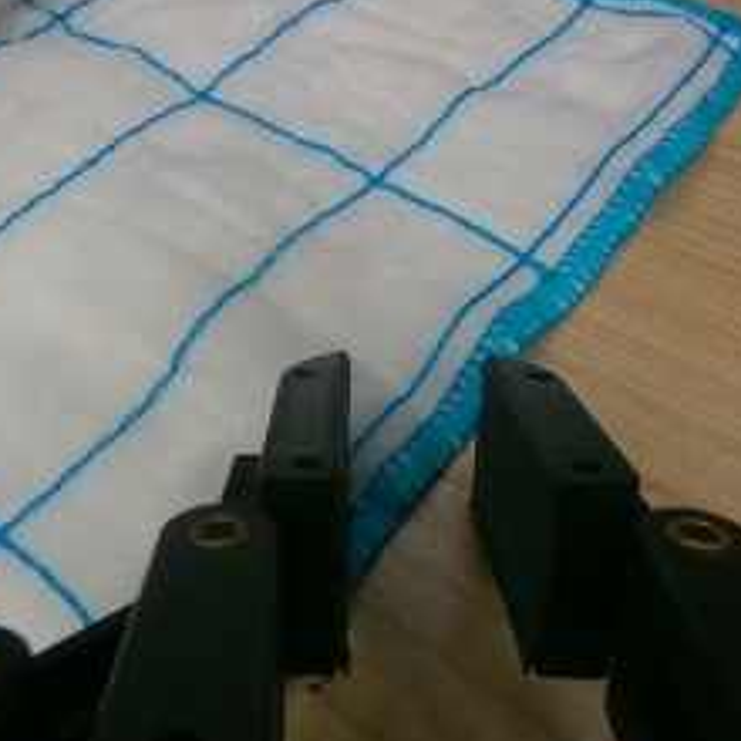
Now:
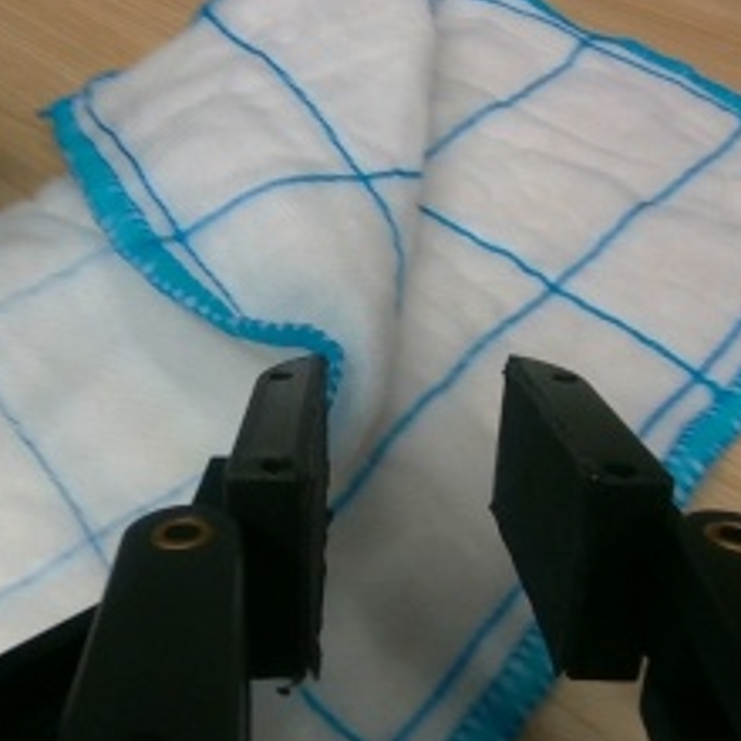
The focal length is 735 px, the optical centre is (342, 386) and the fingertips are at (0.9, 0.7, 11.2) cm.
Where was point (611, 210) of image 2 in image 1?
[438, 98]
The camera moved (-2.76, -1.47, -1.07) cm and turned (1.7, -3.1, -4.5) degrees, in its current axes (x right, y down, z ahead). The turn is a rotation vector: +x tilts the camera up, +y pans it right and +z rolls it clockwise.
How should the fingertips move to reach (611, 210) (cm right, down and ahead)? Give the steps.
Match in image 1: (438, 98)
Lens distortion: small
With the camera's turn undone = (438, 98) rotated by (-1.7, 3.1, 4.5) degrees = (499, 130)
Parallax in x = 499 − 611 = -112 px
Pixels from centre = 499 − 342 = 157 px
Depth = (focal length × move right − pixels from centre × move ahead) ÷ parallax = (735 × (-2.76) − 157 × (-1.07)) ÷ (-112) = (-2028.6 − (-167.99)) ÷ (-112) = -1860.61 ÷ (-112) = 16.6 cm
Right of the camera = (x − centre x) × depth ÷ focal length = (611 − 342) × 16.6 ÷ 735 = 6.1 cm
Down from the camera = (y − centre y) × depth ÷ focal length = (210 − 386) × 16.6 ÷ 735 = -4.0 cm
Offset = (right, down, depth) − fingertips = (6.1, -4.0, 16.6) − (0.9, 0.7, 11.2) = (5.2, -4.7, 5.4) cm
Between the fingers? no
